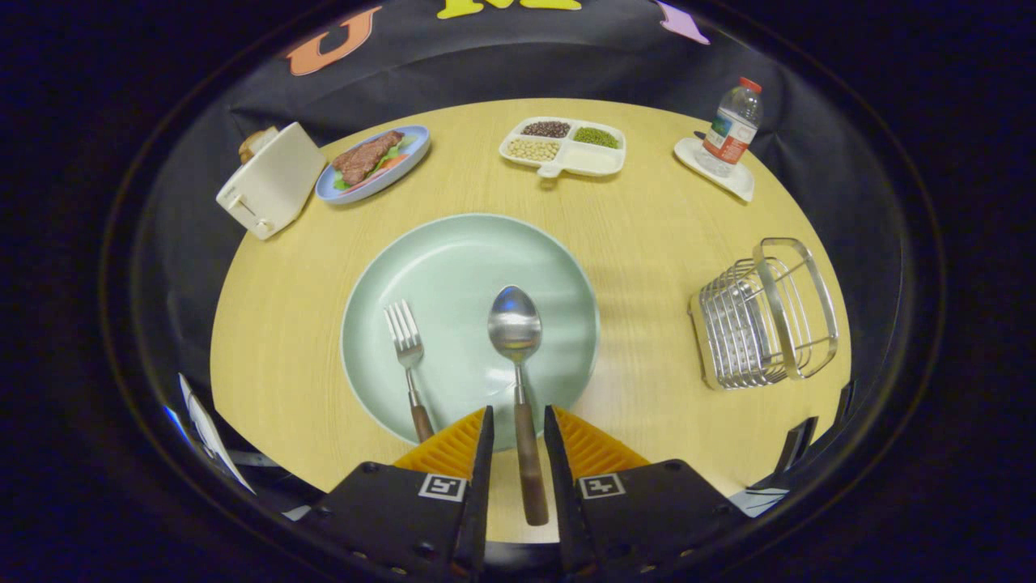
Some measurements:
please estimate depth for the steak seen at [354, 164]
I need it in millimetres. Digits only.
281
